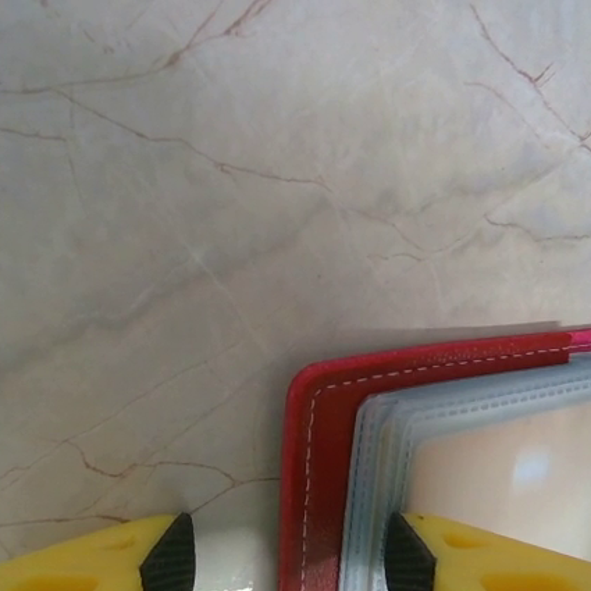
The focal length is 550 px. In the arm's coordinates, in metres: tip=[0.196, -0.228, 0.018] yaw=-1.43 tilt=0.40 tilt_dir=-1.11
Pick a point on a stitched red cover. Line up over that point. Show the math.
Stitched red cover: at (326, 394)
Where the gripper would land: (286, 535)
Offset right in the image ≈ 0.008 m
Offset up in the image ≈ 0.026 m
Image right, in the arm's axes = (cos(yaw), sin(yaw)) = (cos(-1.43), sin(-1.43)) = (0.140, -0.990)
Image up, in the arm's axes = (-sin(yaw), cos(yaw)) = (0.990, 0.140)
Move = offset right × image right + offset up × image up = 0.008 × (0.140, -0.990) + 0.026 × (0.990, 0.140) = (0.027, -0.004) m
Goal = tip + move = (0.196, -0.228) + (0.027, -0.004) = (0.223, -0.232) m
Length of the move = √(0.027² + (-0.004)²) = 0.027 m
Lined up to begin with (within 0.02 m)? 0.027 ≥ 0.02, so no
